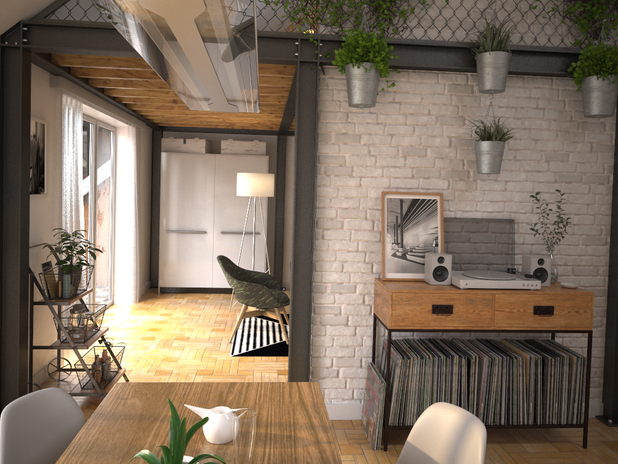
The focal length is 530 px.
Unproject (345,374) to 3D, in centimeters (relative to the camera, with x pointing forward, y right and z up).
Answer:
(360, 25, -111)

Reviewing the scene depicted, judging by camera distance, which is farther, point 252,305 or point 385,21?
point 252,305

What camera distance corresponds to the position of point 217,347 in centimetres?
514

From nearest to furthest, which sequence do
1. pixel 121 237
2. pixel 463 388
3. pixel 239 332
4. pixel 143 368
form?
pixel 463 388, pixel 143 368, pixel 239 332, pixel 121 237

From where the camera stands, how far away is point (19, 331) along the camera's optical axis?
10.9ft

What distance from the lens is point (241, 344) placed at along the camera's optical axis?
5240 mm

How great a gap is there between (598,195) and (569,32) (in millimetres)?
1129

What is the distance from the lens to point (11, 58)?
3.30 meters

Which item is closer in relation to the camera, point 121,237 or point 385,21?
point 385,21

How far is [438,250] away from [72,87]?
3160 mm

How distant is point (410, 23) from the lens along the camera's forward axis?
3.54m

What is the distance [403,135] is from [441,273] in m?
0.95

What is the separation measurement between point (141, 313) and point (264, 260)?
194cm

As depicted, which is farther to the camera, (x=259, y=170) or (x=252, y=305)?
(x=259, y=170)

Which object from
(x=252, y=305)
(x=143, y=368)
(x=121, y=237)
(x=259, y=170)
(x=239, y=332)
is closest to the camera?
(x=143, y=368)

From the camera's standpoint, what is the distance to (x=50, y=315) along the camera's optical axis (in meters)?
4.24

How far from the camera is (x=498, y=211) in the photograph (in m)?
3.64

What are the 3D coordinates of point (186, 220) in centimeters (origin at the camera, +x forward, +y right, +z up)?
(757, -173, -15)

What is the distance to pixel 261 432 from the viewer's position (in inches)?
67.2

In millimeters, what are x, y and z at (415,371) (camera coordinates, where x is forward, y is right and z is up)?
(3181, 634, -963)

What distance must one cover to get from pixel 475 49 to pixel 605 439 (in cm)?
262

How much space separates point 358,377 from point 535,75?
7.77 feet

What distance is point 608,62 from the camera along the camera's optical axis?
329 centimetres
